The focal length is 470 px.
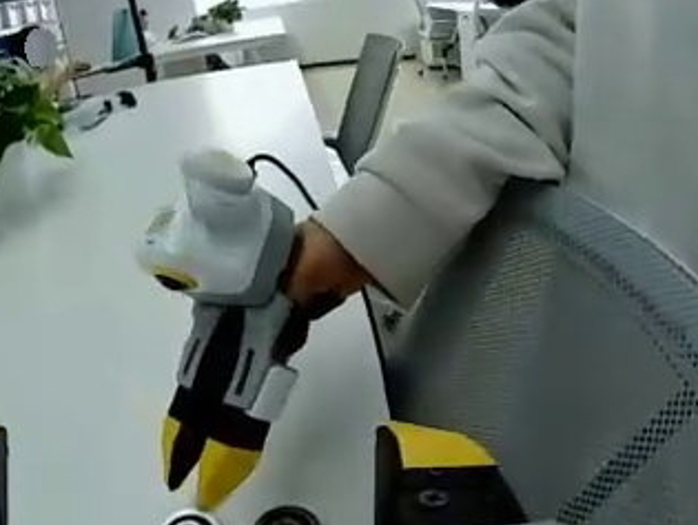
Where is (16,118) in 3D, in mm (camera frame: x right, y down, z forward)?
(-549, -243, 612)

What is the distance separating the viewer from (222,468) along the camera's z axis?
0.795 ft

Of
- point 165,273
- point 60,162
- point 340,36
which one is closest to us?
point 165,273

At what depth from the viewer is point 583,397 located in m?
0.221

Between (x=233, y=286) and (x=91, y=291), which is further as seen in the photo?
(x=91, y=291)

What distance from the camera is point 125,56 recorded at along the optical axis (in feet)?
5.881

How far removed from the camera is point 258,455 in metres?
0.252

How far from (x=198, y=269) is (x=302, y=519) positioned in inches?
6.64

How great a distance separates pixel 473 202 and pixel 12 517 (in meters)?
0.396

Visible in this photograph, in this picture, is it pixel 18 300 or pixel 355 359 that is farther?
pixel 18 300

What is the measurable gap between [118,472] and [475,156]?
1.096ft

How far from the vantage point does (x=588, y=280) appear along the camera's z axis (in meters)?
0.241

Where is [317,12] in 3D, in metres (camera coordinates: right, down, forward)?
(-0.223, -2.938, 4.986)

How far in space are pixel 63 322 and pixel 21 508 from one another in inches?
9.58

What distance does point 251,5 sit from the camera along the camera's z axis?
4.819 m

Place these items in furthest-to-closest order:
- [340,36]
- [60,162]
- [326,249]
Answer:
[340,36], [60,162], [326,249]

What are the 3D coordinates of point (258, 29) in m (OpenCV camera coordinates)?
(-0.740, -2.123, 3.840)

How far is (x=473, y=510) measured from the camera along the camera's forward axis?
7.8cm

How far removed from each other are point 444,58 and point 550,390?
519.9cm

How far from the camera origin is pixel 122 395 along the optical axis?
14.23 inches

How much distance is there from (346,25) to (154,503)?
18.715ft

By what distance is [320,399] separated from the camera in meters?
0.365
